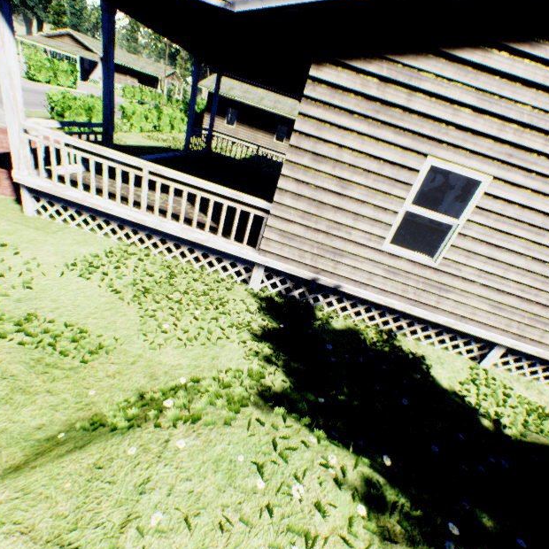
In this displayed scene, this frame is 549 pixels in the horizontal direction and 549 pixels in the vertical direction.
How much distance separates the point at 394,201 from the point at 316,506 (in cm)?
425

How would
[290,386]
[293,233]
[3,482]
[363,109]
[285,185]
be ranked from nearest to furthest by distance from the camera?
[3,482]
[290,386]
[363,109]
[285,185]
[293,233]

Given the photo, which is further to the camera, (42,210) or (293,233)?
(42,210)

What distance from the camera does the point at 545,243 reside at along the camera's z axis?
4.61 meters

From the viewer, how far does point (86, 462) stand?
210 cm

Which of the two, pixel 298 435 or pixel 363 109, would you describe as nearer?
pixel 298 435

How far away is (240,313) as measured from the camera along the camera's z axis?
509 centimetres

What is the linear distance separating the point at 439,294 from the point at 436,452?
8.79 ft

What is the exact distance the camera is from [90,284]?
4624 mm

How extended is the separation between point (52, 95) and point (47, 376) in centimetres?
1815

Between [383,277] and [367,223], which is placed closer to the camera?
[367,223]

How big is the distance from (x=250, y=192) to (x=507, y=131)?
7.20 meters

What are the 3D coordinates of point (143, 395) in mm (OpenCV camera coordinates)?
(-1497, 1385, 3237)

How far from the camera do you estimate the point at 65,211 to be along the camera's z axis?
657 cm

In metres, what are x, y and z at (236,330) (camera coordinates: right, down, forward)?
(-0.62, 0.93, 4.65)

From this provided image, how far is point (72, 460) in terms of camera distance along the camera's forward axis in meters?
2.08

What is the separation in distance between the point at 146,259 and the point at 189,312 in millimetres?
1762

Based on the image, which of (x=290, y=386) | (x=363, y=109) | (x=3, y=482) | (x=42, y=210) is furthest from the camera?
(x=42, y=210)

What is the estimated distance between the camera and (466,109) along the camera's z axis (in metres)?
4.01

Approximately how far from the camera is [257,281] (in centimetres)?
576

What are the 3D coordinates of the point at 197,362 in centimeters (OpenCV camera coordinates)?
(-105, 121, 388)

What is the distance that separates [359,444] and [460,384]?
3.07 metres

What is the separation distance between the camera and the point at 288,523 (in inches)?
81.1
